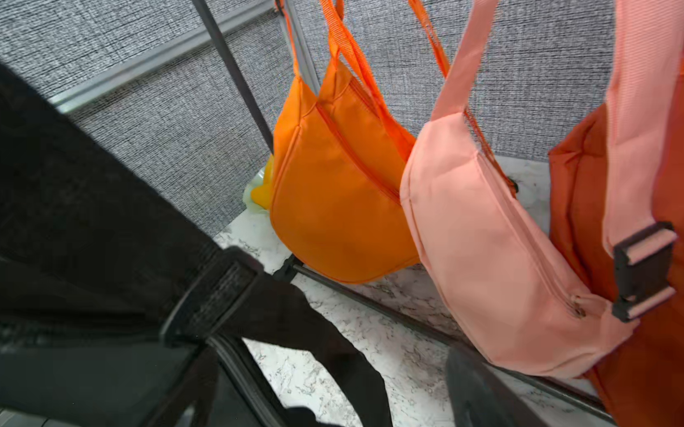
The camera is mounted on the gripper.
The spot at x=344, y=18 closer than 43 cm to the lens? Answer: nope
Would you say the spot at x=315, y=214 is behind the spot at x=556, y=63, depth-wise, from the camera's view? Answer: nope
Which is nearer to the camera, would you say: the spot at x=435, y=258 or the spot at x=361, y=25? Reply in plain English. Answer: Between the spot at x=361, y=25 and the spot at x=435, y=258, the nearer to the camera turns out to be the spot at x=435, y=258.
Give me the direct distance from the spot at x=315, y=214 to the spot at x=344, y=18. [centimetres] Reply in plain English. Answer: A straight line from the spot at x=315, y=214 to the spot at x=344, y=18 would be 54.9 cm long.
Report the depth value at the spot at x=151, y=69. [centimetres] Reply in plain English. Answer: The range from the camera to the spot at x=151, y=69 is 56.9 cm.
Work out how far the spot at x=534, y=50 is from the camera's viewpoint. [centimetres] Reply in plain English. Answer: In this image, the depth of the spot at x=534, y=50 is roughly 49.7 cm.
